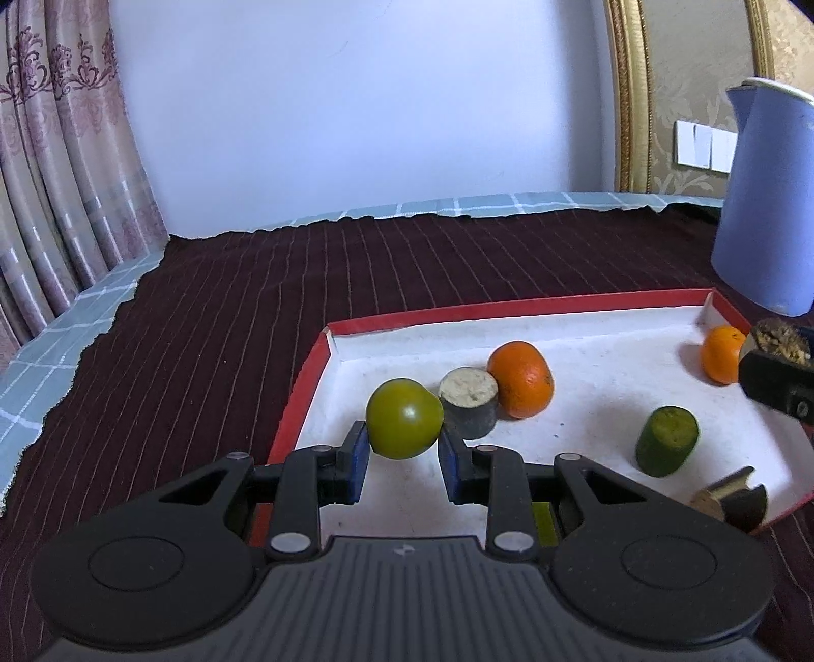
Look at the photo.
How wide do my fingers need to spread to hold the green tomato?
1.2 inches.
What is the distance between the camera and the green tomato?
5.4 inches.
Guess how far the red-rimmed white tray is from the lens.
9.4 inches.
